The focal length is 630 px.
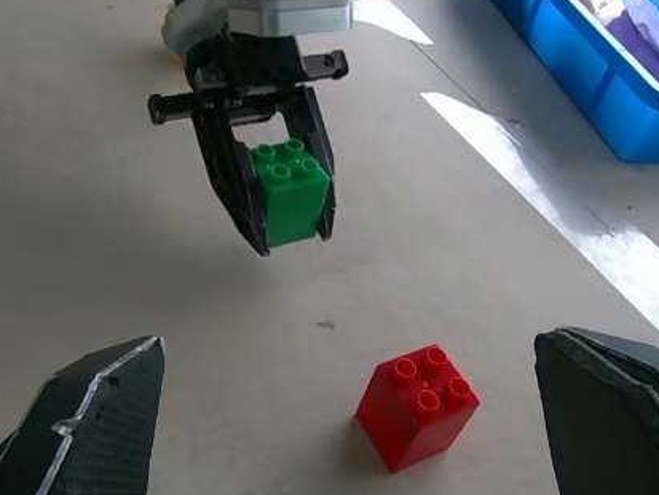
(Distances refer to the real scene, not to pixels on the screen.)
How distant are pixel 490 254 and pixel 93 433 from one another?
321mm

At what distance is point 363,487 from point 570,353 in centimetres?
17.7

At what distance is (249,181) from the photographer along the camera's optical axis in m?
0.28

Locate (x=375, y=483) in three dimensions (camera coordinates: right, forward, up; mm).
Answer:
(18, 247, -94)

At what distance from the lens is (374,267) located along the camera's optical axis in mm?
338

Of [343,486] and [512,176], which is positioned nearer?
[343,486]

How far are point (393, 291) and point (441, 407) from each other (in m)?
0.10

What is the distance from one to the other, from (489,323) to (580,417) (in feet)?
0.81

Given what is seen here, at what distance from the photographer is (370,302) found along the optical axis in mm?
319

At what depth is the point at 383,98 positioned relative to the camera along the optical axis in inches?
18.01

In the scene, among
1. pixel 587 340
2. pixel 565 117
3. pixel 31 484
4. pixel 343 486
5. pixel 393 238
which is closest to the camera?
pixel 31 484

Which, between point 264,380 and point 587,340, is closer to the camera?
point 587,340

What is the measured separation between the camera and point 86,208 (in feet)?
1.03

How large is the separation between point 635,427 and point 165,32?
10.83 inches

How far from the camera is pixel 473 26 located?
57.6 cm

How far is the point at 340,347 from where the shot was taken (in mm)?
294

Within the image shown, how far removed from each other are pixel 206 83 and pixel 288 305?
0.357 ft

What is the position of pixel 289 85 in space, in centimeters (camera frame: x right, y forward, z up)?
(-1.8, 28.5, 7.2)

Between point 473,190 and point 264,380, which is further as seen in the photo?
point 473,190

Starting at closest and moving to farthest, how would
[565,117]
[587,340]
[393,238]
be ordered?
[587,340]
[393,238]
[565,117]

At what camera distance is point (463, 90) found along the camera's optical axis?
0.49m

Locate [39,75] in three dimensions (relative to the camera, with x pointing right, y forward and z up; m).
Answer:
(-0.176, 0.377, 0.104)

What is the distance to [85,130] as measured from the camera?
0.35 meters
